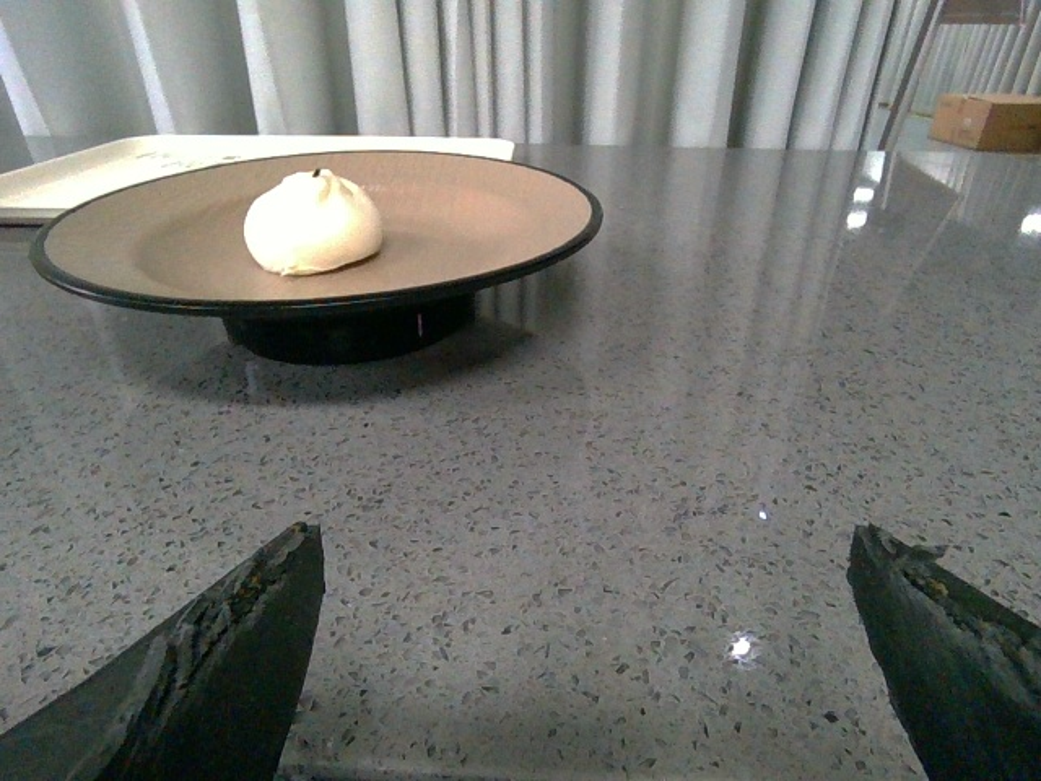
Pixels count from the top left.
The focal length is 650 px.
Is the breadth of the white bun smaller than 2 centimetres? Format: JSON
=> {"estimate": false}
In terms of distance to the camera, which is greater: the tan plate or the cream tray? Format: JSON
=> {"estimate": "cream tray"}
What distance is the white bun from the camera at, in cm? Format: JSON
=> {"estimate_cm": 26.2}
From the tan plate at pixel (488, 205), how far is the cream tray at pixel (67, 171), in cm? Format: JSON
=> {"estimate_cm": 41.3}
